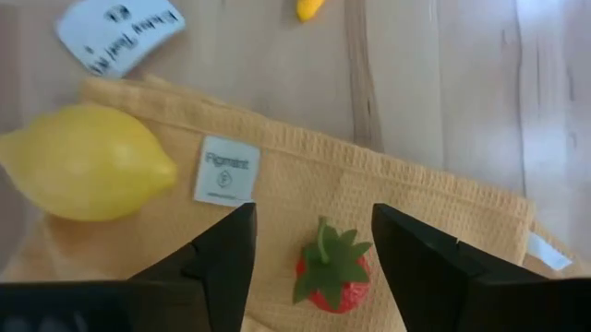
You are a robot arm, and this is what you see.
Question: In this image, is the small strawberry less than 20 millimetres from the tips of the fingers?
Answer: no

